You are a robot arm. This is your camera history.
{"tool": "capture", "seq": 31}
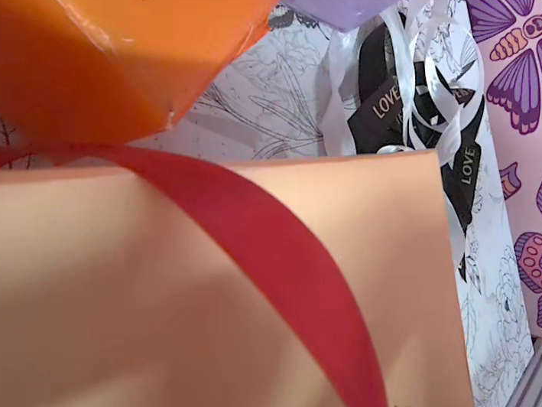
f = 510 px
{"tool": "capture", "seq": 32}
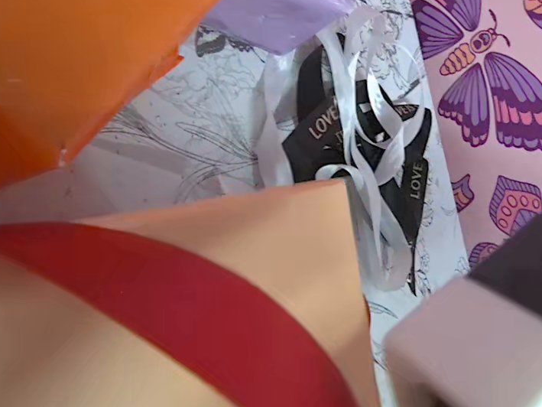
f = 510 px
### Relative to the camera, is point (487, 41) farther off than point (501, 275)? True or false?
true

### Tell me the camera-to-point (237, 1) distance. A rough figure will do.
13 in

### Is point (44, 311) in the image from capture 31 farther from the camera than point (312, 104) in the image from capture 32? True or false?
false

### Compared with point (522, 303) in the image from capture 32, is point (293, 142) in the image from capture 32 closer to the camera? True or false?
false

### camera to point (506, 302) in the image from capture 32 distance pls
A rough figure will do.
3 in

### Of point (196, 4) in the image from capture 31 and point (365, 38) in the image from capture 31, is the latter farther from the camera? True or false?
true

